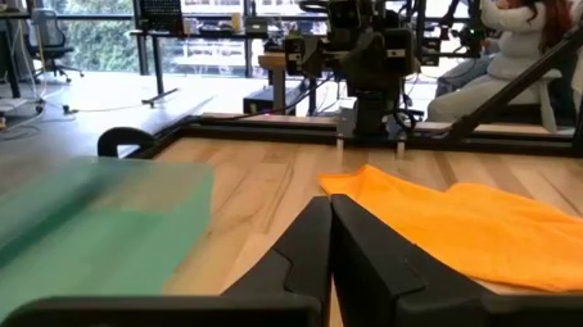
farthest of pixel (x=16, y=146) and pixel (x=126, y=181): pixel (x=16, y=146)
pixel (x=371, y=299)/pixel (x=93, y=66) farther from lens: pixel (x=93, y=66)
less depth (pixel (x=324, y=250) vs pixel (x=166, y=78)): pixel (x=324, y=250)
sensor-to-pixel (x=58, y=105) distance: 4.27 meters
direct distance pixel (x=371, y=299)–pixel (x=324, y=250): 0.01 meters
